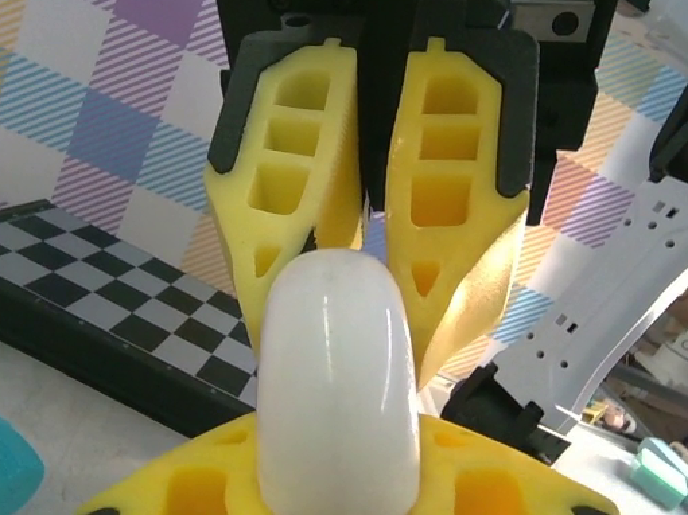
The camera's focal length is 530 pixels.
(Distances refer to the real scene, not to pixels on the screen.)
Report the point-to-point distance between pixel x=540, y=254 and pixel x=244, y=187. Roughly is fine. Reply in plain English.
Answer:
I get 681 mm.
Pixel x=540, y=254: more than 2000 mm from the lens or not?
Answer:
no
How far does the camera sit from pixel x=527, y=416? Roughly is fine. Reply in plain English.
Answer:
Close to 373 mm.
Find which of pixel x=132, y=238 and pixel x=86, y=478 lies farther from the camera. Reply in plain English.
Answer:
Pixel x=132, y=238, it's more distant.
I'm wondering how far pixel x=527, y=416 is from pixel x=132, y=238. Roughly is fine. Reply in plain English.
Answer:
Best guess: 517 mm.
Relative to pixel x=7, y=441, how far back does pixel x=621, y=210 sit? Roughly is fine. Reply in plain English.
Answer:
Around 411 mm, I think.
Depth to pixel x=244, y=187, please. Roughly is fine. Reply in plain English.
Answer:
Somewhere near 98 mm.
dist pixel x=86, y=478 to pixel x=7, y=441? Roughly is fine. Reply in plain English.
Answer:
69 mm or so.
